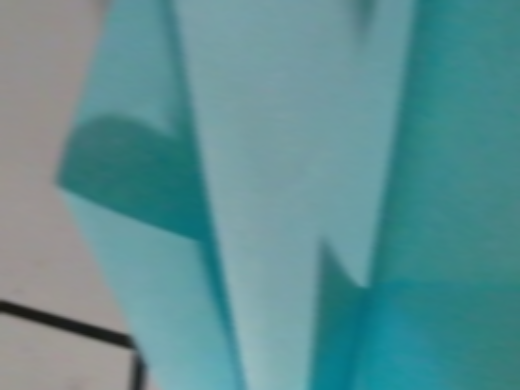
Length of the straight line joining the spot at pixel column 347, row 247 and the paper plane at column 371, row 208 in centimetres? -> 1cm
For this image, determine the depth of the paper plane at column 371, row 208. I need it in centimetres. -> 12cm
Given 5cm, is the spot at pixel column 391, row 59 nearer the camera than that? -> No
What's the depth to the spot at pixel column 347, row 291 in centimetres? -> 12cm
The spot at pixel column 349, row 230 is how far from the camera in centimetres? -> 11cm
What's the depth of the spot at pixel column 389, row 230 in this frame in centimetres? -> 12cm
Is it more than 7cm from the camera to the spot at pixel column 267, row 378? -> Yes
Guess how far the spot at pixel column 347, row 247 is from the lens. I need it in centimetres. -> 11cm
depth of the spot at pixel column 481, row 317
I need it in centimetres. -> 11cm
